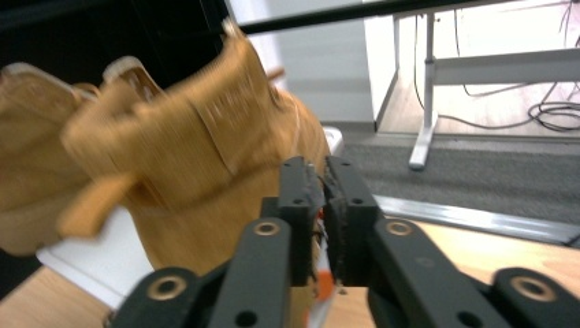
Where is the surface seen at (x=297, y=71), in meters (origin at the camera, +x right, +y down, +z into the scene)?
(0.049, -0.533, 1.728)

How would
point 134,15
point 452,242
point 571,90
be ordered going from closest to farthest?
point 452,242 → point 134,15 → point 571,90

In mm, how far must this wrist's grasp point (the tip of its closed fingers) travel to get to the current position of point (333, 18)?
910

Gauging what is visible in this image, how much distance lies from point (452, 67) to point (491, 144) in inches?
16.55

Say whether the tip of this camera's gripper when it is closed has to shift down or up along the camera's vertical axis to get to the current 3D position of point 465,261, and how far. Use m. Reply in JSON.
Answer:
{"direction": "down", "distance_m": 0.113}

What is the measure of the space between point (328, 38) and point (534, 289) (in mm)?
1614

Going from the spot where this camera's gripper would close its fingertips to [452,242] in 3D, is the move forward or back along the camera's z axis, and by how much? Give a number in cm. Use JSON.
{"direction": "forward", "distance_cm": 27.3}

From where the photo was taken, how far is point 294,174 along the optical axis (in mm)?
96

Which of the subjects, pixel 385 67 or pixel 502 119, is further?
pixel 385 67

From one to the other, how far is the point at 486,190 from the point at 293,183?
4.624 feet

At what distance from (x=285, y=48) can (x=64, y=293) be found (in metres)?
1.508

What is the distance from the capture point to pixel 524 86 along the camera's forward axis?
1754mm

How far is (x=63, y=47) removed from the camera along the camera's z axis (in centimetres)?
105.8

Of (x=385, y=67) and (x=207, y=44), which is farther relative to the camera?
(x=385, y=67)

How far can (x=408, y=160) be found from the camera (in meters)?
1.487

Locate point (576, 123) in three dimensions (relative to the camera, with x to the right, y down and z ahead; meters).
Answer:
(1.370, -0.190, 1.410)

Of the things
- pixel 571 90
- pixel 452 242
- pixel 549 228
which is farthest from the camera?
pixel 571 90

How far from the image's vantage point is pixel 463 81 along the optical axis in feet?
4.732

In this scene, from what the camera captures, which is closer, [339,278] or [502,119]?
[339,278]

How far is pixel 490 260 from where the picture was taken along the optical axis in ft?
1.159

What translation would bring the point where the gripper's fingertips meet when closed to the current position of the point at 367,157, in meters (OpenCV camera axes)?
(0.407, -0.036, 1.471)

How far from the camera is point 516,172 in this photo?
49.80 inches

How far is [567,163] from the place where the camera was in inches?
48.98

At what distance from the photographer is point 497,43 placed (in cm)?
145.5

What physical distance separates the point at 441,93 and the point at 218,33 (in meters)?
1.471

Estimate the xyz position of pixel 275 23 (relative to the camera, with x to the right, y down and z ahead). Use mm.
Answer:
(-45, -466, 990)

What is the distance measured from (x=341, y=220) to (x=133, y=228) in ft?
0.922
